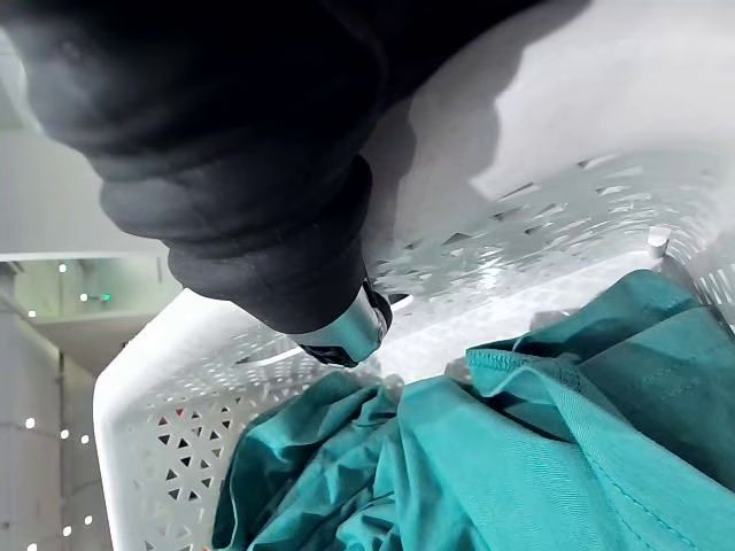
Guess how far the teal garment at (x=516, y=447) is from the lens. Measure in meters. The depth is 0.120 meters.
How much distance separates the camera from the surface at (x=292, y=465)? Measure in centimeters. I'd say 21.4 centimeters.
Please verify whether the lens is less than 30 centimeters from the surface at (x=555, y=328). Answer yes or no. yes
